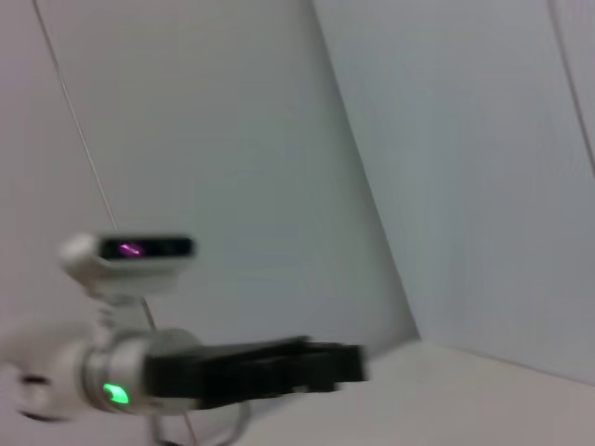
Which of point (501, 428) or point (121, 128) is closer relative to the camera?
point (501, 428)

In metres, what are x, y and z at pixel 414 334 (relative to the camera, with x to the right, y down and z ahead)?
(0.187, 0.188, 0.958)

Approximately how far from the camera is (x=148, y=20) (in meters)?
0.793

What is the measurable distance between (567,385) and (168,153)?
0.596 m

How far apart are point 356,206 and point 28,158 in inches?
19.03

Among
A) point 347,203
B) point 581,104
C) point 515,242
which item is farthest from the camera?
point 347,203

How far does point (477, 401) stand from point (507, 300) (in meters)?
0.134

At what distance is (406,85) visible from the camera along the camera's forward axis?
0.768 m

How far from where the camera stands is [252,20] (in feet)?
2.797

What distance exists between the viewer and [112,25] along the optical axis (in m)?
0.776

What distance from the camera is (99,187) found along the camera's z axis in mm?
766

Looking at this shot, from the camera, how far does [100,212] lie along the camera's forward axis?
76.8 centimetres

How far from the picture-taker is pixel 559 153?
1.925ft

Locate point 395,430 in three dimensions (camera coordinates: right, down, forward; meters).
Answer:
(0.112, 0.252, 0.691)

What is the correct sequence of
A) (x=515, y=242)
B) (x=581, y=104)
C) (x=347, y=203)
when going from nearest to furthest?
(x=581, y=104) → (x=515, y=242) → (x=347, y=203)

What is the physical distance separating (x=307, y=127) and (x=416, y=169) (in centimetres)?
18.9

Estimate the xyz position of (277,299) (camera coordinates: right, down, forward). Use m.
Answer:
(-0.041, 0.117, 0.870)

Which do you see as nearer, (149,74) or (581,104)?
(581,104)

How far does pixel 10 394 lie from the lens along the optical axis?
2.427 ft

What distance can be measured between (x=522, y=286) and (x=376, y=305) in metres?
0.284

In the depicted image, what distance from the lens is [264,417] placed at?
0.853 metres

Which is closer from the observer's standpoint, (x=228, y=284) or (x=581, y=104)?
(x=581, y=104)

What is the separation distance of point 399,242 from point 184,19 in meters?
0.469
